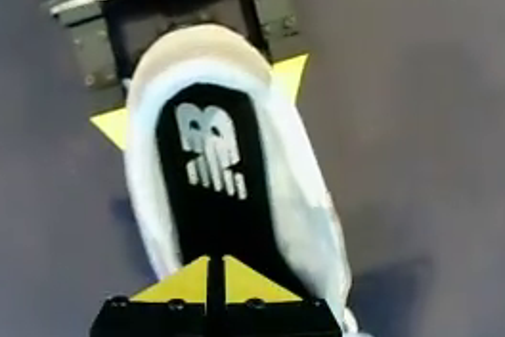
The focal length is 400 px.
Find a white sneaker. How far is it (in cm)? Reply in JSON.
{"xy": [219, 157], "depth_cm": 22.2}
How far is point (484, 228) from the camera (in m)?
0.272
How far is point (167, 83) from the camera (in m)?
0.144
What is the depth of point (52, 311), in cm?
26.2
